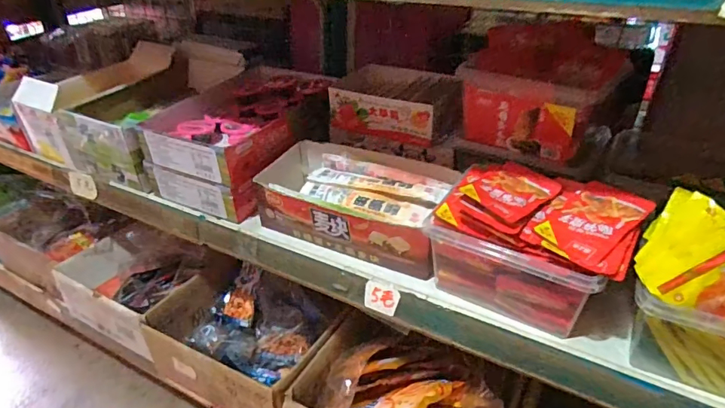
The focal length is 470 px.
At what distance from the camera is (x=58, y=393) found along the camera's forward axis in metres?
0.982

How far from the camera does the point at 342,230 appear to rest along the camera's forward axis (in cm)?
58.4

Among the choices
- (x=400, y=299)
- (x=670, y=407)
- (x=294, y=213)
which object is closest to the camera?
(x=670, y=407)

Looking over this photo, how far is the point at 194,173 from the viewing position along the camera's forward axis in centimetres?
65.2

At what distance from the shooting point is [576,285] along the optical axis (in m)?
0.438

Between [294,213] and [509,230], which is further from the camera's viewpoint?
[294,213]

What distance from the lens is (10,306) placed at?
1170 millimetres

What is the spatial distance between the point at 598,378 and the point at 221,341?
582 millimetres

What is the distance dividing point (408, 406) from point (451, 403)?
0.209 feet

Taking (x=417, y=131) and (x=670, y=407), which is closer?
(x=670, y=407)

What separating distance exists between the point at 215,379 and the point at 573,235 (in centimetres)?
52.8

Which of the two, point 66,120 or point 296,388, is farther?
point 66,120

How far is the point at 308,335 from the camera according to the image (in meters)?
0.801

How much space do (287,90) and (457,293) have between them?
0.467 m

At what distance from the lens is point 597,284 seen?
42.4 cm

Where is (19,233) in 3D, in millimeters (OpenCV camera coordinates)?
(-741, 64, 1009)

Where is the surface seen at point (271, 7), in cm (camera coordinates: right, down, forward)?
(-19.8, -42.9, 101.8)

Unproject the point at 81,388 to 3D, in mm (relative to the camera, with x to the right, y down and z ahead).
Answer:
(-595, 389, 984)

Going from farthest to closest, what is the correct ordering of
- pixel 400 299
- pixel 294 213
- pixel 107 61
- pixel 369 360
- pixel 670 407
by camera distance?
pixel 107 61 > pixel 369 360 > pixel 294 213 > pixel 400 299 > pixel 670 407

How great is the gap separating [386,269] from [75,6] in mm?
1074

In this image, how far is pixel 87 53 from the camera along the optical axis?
93.4 centimetres

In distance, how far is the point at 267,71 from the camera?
84.9 centimetres

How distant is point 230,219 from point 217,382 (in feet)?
0.798
